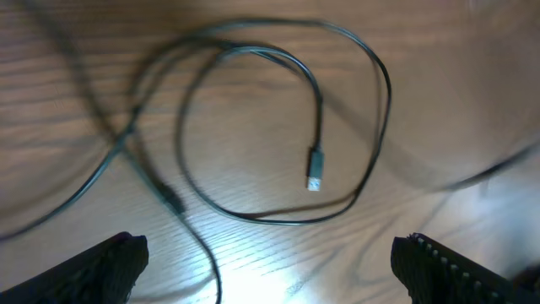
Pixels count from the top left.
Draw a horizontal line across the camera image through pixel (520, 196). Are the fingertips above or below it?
Below.
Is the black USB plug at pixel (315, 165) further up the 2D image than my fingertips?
Yes.
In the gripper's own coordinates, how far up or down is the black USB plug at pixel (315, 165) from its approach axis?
Down by 6.5 cm.
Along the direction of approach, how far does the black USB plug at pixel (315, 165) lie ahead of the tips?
18.0 cm.
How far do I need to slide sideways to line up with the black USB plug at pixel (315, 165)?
Right by 4.6 cm.
